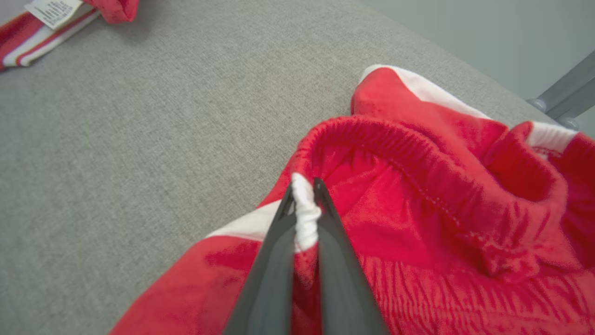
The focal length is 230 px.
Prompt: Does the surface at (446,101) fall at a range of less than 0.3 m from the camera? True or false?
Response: true

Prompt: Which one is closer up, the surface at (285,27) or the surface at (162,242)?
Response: The surface at (162,242).

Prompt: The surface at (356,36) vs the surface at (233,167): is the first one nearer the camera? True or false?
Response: false

